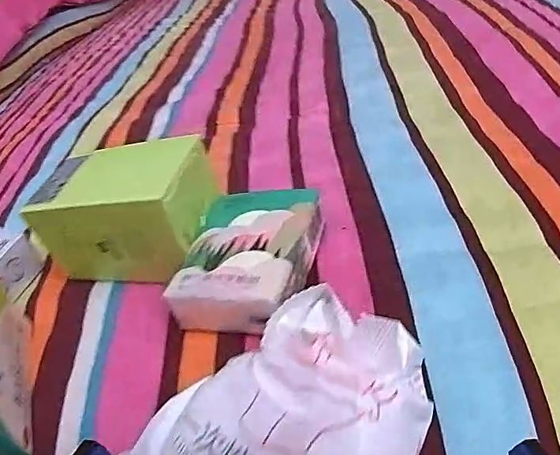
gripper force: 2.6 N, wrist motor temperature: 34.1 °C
<question>What depth does the camera see the white bag at <289, 452> at?</question>
<answer>About 4.6 in.</answer>
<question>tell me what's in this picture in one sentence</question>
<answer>a lime green box, a smaller green and white box and a crumpled white plastic bag or wrapper sit on a brightly striped cloth, with a few other items partly visible at the left edge.</answer>
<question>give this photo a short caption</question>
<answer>boxes and white plastic on striped fabric</answer>
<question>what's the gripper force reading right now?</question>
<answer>the gripper force is 2.6 N.</answer>
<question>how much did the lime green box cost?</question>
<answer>i can't tell its price from a photo.</answer>
